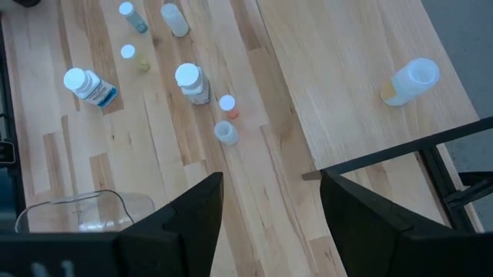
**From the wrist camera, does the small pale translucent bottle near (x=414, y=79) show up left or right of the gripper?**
It's right for the small pale translucent bottle near (x=414, y=79).

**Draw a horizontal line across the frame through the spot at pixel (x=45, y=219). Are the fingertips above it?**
Yes.

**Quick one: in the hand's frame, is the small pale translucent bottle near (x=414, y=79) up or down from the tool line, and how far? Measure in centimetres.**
For the arm to point straight at the small pale translucent bottle near (x=414, y=79), its up/down shift in the tool frame is 2.5 cm up.

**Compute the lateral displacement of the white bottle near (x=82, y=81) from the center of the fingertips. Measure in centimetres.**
Something like 29.0 cm to the left.

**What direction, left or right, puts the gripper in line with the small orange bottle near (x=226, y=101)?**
The small orange bottle near (x=226, y=101)? left.

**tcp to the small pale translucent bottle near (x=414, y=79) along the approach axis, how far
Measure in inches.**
6.1 in in the pointing direction.

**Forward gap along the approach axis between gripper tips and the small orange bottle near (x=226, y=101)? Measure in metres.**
Roughly 0.311 m.

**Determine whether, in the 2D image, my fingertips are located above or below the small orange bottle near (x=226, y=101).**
In the 2D image, the fingertips are below the small orange bottle near (x=226, y=101).

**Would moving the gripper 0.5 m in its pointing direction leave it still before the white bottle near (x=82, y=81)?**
No

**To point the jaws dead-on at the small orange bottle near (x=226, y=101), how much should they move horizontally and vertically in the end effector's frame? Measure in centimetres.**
The alignment correction needed for the small orange bottle near (x=226, y=101) in the end effector's frame is 4.7 cm to the left and 3.0 cm down.

